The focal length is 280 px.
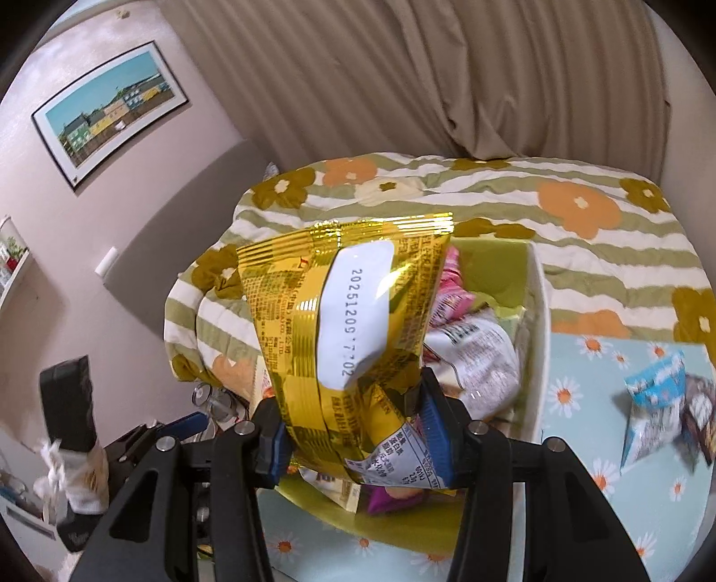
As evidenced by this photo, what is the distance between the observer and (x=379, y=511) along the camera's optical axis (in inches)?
7.47

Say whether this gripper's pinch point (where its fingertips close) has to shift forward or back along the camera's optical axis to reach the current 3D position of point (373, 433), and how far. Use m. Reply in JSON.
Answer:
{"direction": "back", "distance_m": 0.053}

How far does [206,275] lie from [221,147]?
79.4cm

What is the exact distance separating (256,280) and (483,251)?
0.274m

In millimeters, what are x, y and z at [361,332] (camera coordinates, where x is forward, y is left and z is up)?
(66, -1, -6)

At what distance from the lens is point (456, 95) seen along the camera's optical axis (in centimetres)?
73.6

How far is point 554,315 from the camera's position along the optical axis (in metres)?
0.486

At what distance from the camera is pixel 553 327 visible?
468 mm

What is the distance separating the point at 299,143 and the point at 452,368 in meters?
1.399

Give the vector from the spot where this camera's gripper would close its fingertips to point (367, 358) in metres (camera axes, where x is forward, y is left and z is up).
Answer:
(-0.063, -0.001, 0.024)

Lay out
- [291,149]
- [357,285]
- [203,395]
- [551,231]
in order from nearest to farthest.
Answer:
[357,285] < [551,231] < [203,395] < [291,149]

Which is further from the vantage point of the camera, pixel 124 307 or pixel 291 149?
pixel 291 149

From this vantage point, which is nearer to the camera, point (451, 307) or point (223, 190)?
point (451, 307)

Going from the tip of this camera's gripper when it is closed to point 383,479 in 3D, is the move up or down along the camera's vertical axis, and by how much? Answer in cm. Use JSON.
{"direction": "down", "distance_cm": 2.2}

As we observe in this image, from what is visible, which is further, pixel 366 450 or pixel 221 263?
pixel 221 263

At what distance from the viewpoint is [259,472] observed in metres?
0.063

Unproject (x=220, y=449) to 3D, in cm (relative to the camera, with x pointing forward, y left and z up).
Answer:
(6.4, 3.9, -4.1)

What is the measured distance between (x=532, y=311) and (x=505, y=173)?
75.3cm

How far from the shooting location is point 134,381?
865mm

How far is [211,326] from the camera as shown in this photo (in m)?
0.801

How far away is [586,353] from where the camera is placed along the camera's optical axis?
0.876 ft

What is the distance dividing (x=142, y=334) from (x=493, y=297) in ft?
4.091

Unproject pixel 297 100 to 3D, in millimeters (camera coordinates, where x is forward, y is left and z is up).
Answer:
(1014, 291, 979)

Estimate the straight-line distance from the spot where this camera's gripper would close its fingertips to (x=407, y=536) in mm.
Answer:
142

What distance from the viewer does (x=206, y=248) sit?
104.9cm

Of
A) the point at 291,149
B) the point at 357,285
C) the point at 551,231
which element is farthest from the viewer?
the point at 291,149

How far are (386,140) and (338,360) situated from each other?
1.345 metres
